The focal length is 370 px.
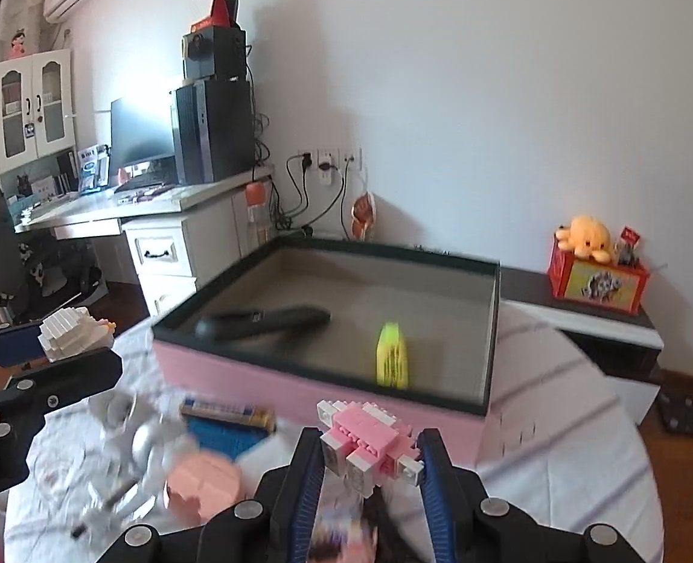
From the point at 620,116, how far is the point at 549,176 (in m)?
0.377

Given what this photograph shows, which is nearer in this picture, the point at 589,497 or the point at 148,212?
the point at 589,497

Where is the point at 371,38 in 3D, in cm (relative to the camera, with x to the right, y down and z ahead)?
(7.4, -89.8, 114.9)

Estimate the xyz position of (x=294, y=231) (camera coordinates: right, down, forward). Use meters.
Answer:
(-0.210, -0.205, 1.489)

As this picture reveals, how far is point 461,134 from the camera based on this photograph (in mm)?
1199

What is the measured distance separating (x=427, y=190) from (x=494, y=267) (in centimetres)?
99.1

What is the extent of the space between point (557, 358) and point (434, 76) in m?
1.154

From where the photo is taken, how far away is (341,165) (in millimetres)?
1395

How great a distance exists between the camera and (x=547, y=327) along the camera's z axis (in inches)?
14.54

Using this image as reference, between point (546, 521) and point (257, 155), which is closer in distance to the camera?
point (546, 521)

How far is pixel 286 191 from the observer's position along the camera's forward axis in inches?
58.82

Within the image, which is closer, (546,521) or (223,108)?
(546,521)

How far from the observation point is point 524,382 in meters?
0.293

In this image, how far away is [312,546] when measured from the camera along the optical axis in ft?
0.512

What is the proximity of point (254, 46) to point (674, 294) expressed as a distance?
6.443 feet

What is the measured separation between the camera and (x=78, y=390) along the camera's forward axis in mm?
115

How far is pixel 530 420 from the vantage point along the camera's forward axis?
25.3 cm
